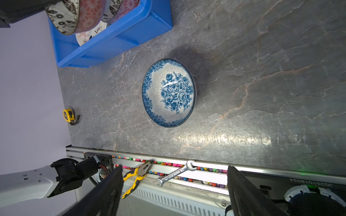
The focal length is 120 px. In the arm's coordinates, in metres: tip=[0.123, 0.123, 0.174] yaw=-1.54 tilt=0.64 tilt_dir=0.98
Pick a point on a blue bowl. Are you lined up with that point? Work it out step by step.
Blue bowl: at (168, 93)
Where the gripper would land, going straight down: (217, 123)
Offset right in the picture ≈ -0.105 m
Offset up in the picture ≈ 0.053 m
Picture right, in the arm's axes = (cos(yaw), sin(yaw)) = (cos(-1.54), sin(-1.54)) = (0.031, -1.000)
Picture up, in the arm's axes = (-sin(yaw), cos(yaw)) = (1.000, 0.031)
Move = offset right × picture right + offset up × picture up = -0.105 × (0.031, -1.000) + 0.053 × (1.000, 0.031) = (0.050, 0.107) m
New position = tip + move = (0.123, 0.123) + (0.050, 0.107) = (0.173, 0.230) m
Length of the move = √(0.050² + 0.107²) = 0.118 m
Lined up (within 0.02 m)? 0.118 ≥ 0.02, so no
